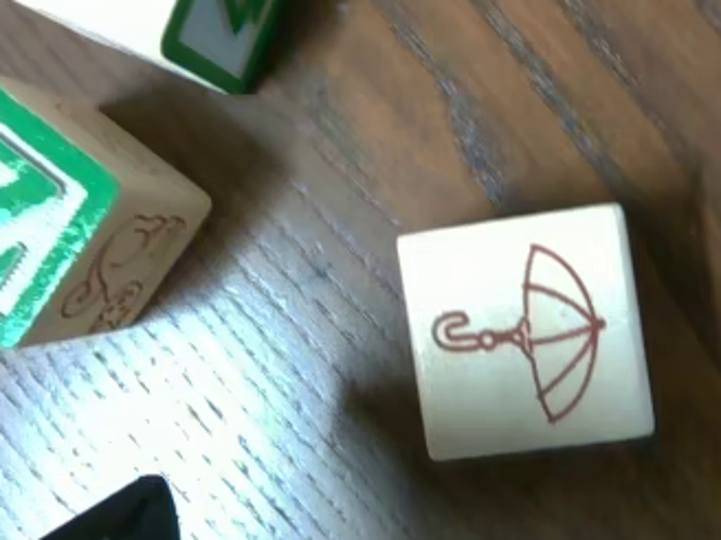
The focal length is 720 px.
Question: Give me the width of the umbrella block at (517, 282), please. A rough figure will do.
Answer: I'd put it at 3 centimeters.

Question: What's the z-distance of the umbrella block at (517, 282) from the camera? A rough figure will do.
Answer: I'd say 9 centimeters.

